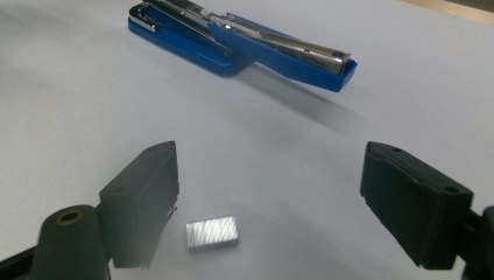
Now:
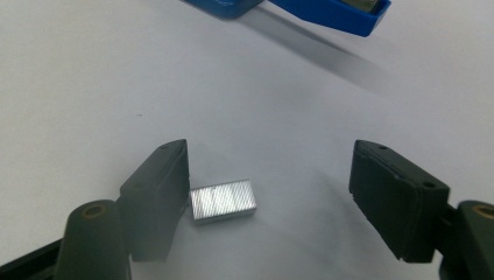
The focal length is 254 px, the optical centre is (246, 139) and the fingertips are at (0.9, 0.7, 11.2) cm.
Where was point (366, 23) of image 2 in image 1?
[336, 82]
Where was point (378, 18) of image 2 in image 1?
[344, 78]
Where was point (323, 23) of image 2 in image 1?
[304, 81]
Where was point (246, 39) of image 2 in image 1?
[241, 93]
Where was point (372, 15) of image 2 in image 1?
[339, 76]
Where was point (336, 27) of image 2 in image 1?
[313, 84]
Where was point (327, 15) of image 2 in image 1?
[305, 75]
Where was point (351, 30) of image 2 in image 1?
[326, 87]
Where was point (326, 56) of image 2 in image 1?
[310, 106]
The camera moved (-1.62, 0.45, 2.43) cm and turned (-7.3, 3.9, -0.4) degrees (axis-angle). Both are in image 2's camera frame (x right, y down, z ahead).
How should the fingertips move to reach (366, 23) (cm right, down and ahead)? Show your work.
Same point in image 1: (336, 82)
Lens distortion: small
With the camera's turn undone = (336, 82) rotated by (7.3, -3.9, 0.4) degrees = (320, 49)
Parallax in x = 320 - 366 = -46 px
Pixels from centre = 320 - 246 = 74 px
Depth = (focal length * move right - pixels from centre * move ahead) / parallax = (254 * (-1.62) - 74 * 2.43) / (-46) = (-411.48 - 179.82) / (-46) = -591.3 / (-46) = 12.9 cm
Right of the camera = (x - centre x) * depth / focal length = (366 - 246) * 12.9 / 254 = 6.1 cm
Down from the camera = (y - centre y) * depth / focal length = (23 - 139) * 12.9 / 254 = -5.9 cm
From the fingertips = (right, down, depth) - fingertips = (6.1, -5.9, 12.9) - (0.9, 0.7, 11.2) = (5.2, -6.6, 1.7) cm
Between the fingers? no
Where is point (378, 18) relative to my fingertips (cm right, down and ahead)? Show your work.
Same point in image 1: (344, 78)
Lens distortion: small
With the camera's turn undone = (344, 78) rotated by (7.3, -3.9, 0.4) degrees = (329, 45)
Parallax in x = 329 - 378 = -49 px
Pixels from centre = 329 - 246 = 83 px
Depth = (focal length * move right - pixels from centre * move ahead) / parallax = (254 * (-1.62) - 83 * 2.43) / (-49) = (-411.48 - 201.69) / (-49) = -613.17 / (-49) = 12.5 cm
Right of the camera = (x - centre x) * depth / focal length = (378 - 246) * 12.5 / 254 = 6.5 cm
Down from the camera = (y - centre y) * depth / focal length = (18 - 139) * 12.5 / 254 = -6.0 cm
From the fingertips = (right, down, depth) - fingertips = (6.5, -6.0, 12.5) - (0.9, 0.7, 11.2) = (5.6, -6.7, 1.3) cm
Between the fingers? no
